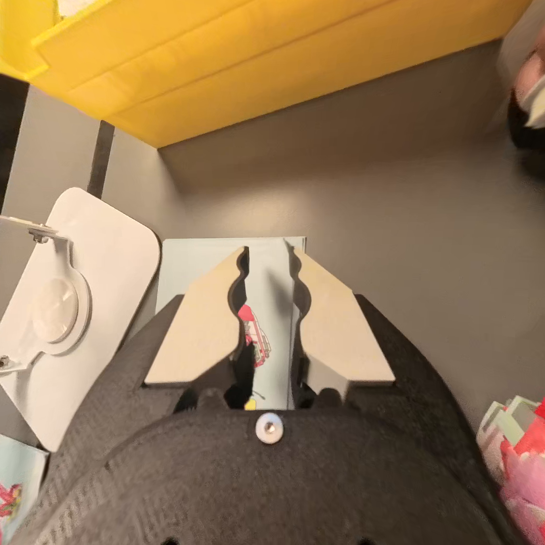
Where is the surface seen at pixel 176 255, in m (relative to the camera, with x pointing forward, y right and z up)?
(0.196, -0.082, 0.015)

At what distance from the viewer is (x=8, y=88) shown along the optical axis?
1691 mm

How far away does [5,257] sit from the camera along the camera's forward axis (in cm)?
27.8

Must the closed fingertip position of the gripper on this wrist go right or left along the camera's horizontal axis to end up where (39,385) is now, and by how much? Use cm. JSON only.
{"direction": "left", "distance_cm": 23.1}

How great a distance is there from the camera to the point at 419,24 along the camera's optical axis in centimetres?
12.3

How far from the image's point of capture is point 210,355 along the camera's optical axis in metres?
0.07

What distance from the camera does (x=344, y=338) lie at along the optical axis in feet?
0.25

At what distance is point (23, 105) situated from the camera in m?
1.59

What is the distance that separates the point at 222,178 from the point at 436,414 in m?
0.20

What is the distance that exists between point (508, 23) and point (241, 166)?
0.18m

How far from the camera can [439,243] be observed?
0.14 meters

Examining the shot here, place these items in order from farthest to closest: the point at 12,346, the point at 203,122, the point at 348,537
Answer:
the point at 12,346 → the point at 203,122 → the point at 348,537

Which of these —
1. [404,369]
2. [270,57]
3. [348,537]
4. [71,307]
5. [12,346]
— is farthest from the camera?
[12,346]

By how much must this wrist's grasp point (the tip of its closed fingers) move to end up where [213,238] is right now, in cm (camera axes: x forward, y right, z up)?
(3.5, -4.8, 1.3)

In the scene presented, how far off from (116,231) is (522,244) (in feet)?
0.98

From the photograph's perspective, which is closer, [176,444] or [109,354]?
[176,444]

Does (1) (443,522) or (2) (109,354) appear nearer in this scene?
(1) (443,522)

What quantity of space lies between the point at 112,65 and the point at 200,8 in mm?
61

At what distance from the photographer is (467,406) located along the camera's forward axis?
123 millimetres

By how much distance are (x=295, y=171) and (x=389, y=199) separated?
0.227 feet

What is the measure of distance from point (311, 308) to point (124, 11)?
0.507 ft

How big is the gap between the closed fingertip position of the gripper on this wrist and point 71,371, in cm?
22.7

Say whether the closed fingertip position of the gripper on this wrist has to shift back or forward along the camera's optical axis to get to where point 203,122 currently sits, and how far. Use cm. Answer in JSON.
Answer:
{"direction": "forward", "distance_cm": 3.3}

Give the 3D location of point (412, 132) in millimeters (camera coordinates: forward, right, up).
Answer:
(148, 90, 91)

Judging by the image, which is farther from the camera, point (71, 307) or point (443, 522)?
point (71, 307)

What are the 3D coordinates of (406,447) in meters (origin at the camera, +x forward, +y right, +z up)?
(0.047, 0.028, -0.036)

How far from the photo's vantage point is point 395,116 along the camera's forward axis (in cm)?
15.2
